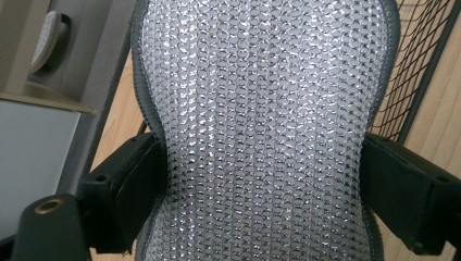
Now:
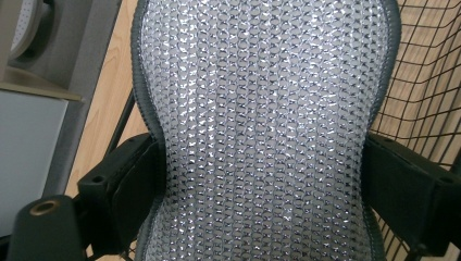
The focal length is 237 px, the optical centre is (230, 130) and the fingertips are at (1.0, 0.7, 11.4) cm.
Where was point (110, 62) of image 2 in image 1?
[126, 78]
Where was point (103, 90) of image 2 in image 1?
[118, 102]
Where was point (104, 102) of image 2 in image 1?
[119, 113]
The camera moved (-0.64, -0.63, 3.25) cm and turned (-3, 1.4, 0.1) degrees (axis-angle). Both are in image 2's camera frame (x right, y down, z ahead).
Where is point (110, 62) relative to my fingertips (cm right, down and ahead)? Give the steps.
Same point in image 1: (126, 78)
Lens distortion: small
Without the rotation = (126, 78) rotated by (3, -1.4, -0.1) degrees = (117, 64)
Disparity in x = 117 - 110 = 7 px, too small to triangulate
Depth by eye ≈ 29.8 cm
Right of the camera ≈ -15.3 cm
Down from the camera ≈ -8.7 cm
From the fingertips = (right, down, depth) - fingertips = (-15.3, -8.7, 29.8) - (1.0, 0.7, 11.4) = (-16.3, -9.4, 18.4) cm
If I closed now, would that point be between the fingertips? no
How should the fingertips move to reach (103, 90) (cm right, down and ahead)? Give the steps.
Same point in image 1: (118, 102)
Lens distortion: small
Without the rotation = (118, 102) rotated by (3, -1.4, -0.1) degrees = (110, 89)
Disparity in x = 110 - 103 = 7 px, too small to triangulate
Depth by eye ≈ 30.1 cm
Right of the camera ≈ -16.3 cm
Down from the camera ≈ -5.1 cm
From the fingertips = (right, down, depth) - fingertips = (-16.3, -5.1, 30.1) - (1.0, 0.7, 11.4) = (-17.3, -5.8, 18.7) cm
If I closed now, would that point be between the fingertips? no
